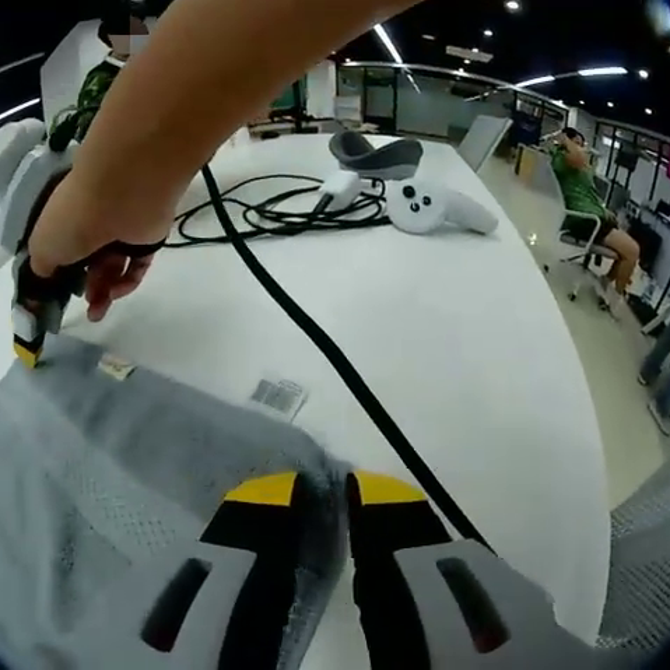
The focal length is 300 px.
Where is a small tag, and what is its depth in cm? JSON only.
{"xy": [277, 395], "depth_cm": 16.0}
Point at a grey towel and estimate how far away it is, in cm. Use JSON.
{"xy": [108, 476], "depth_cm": 11.5}
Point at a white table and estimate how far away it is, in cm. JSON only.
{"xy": [488, 350], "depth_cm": 18.3}
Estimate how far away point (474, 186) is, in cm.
50.2
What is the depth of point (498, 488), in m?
0.117
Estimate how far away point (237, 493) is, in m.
0.088
